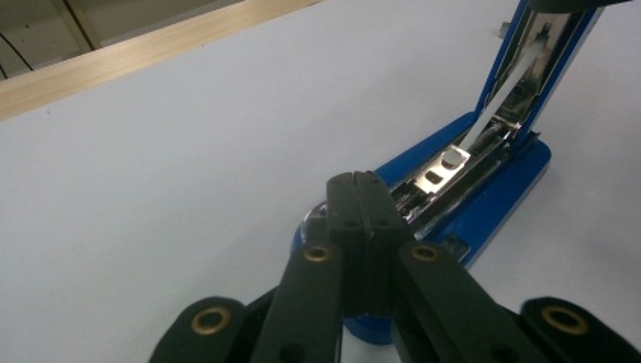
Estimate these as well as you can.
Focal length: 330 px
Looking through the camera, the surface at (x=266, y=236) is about 14.2 cm away.
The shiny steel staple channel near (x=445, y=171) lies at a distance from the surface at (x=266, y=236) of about 7.8 cm.
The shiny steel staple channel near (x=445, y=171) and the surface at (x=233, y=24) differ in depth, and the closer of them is the shiny steel staple channel near (x=445, y=171).
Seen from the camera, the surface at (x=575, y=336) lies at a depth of 5.2 cm.
